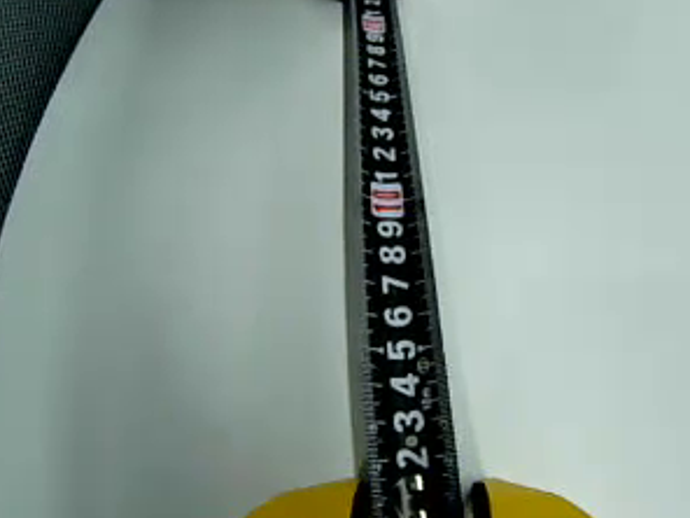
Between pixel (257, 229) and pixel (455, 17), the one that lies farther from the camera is pixel (455, 17).
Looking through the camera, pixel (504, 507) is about 86 millimetres away.
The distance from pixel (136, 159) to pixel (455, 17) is 153 millimetres.
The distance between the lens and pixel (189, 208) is 172 millimetres.
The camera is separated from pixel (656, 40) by 184 millimetres.
